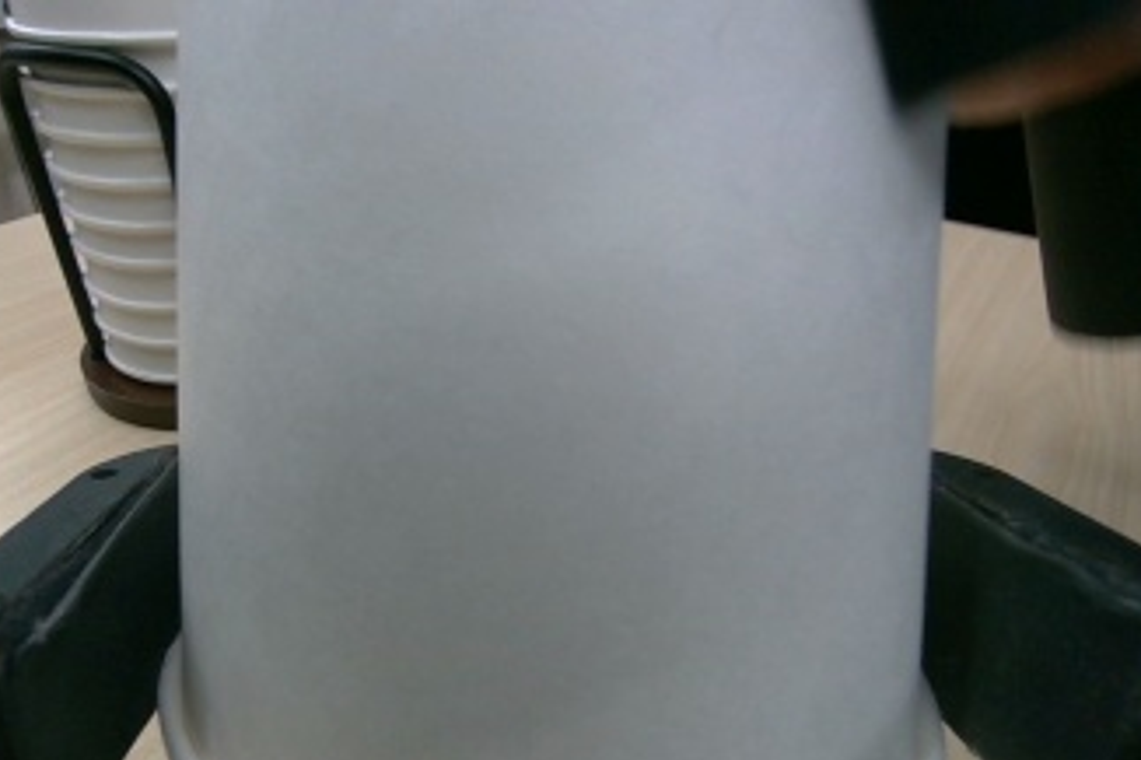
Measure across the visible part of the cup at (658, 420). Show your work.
Actual span ≈ 6.5 cm
Endpoints: (183, 420), (929, 420)
Span in the image = 929 - 183 = 746 px
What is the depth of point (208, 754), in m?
0.075
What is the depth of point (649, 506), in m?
0.055
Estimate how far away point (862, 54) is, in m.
0.054
